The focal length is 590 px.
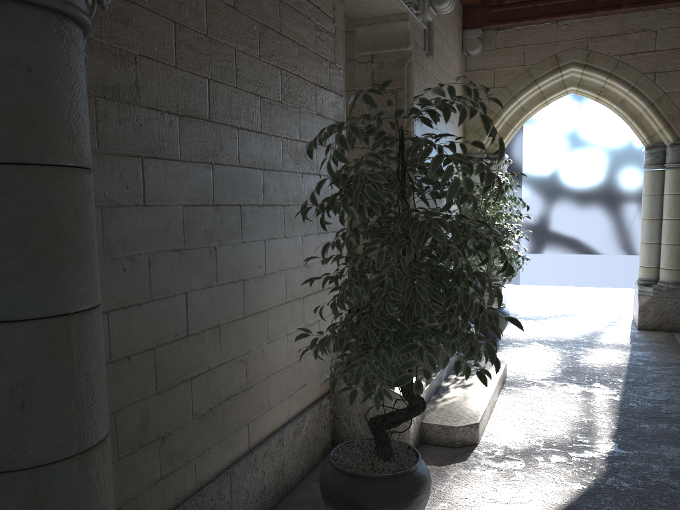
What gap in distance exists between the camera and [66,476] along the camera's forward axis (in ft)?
3.10

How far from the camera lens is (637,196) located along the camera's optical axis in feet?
23.6

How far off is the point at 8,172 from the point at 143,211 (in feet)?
2.63

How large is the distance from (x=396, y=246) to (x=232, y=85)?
85 centimetres

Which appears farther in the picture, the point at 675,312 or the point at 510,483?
the point at 675,312

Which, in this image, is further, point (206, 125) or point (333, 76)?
point (333, 76)

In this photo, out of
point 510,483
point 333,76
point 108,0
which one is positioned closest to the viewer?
point 108,0

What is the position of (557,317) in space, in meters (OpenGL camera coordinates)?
(2.34, -0.38, -6.32)

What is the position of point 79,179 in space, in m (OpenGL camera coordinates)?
(-0.42, 0.17, -0.94)

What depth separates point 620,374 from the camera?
4.19 metres

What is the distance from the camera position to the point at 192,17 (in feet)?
5.99

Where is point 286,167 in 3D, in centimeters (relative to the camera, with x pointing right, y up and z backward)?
(-22, 48, -244)

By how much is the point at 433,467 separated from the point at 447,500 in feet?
1.01

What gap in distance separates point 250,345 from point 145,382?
1.90ft

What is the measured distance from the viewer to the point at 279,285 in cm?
242

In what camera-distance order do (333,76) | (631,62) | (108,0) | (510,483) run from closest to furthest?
(108,0)
(510,483)
(333,76)
(631,62)

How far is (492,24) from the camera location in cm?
571

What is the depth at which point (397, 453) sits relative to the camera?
215cm

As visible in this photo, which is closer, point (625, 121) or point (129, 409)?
point (129, 409)

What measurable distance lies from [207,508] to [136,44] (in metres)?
1.45

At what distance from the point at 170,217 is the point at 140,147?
0.23 m

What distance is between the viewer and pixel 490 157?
20.1ft

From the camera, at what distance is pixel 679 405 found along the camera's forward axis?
3545mm
